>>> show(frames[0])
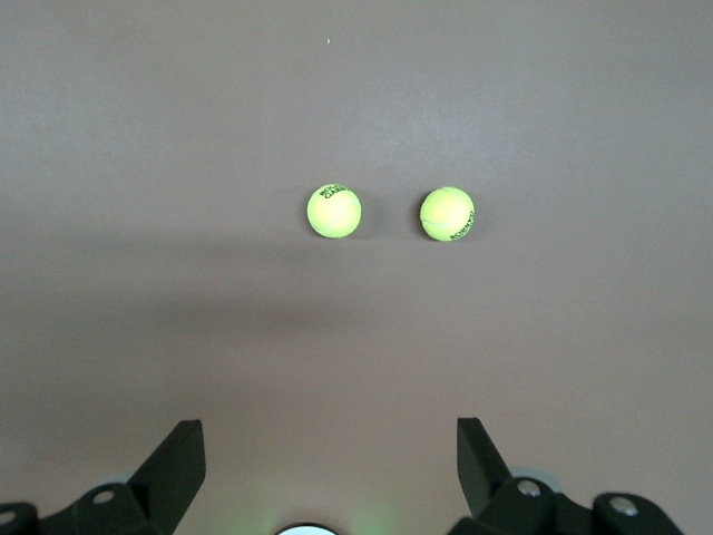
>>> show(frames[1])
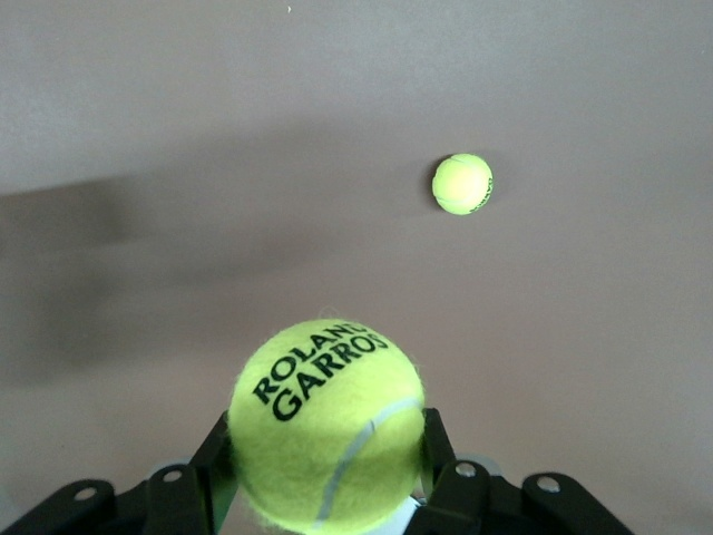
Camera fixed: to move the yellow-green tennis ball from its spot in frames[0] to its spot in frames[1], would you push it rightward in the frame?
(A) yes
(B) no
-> A
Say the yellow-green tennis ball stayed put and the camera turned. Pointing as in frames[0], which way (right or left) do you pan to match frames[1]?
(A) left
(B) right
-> A
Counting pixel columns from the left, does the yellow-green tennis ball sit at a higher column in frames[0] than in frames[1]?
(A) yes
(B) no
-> B
